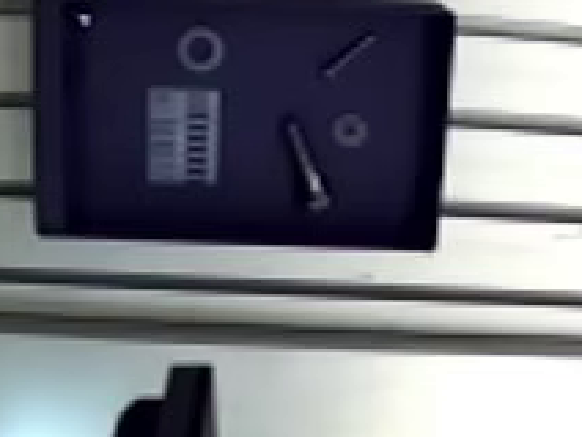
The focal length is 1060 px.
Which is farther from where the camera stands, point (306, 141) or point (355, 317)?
point (355, 317)

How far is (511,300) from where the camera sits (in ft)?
1.938

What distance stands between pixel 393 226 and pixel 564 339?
0.126 meters

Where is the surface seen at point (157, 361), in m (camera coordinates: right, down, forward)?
(-0.074, 0.080, 0.583)

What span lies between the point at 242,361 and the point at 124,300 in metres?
0.074

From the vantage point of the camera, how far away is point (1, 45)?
1.771 ft

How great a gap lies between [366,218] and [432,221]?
0.124 feet

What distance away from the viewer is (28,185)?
57.0cm

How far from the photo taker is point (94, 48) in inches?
21.08

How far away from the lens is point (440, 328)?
0.593 m

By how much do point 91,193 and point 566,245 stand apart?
0.863 feet

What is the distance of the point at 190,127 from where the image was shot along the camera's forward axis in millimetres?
548

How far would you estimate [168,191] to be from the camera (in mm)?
558

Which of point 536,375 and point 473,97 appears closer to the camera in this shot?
point 473,97

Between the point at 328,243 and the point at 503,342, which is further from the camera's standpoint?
the point at 503,342

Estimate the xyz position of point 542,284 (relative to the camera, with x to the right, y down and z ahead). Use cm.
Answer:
(14.2, 3.7, 58.5)

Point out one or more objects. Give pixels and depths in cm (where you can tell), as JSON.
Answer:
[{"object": "dark square tray", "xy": [97, 199], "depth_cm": 55.9}, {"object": "white label", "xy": [185, 144], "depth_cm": 55.1}, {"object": "thin screw", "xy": [352, 56], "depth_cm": 53.7}, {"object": "small washer", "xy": [352, 125], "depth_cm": 55.0}, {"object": "ring", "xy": [199, 50]}]

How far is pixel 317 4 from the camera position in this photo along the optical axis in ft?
1.714
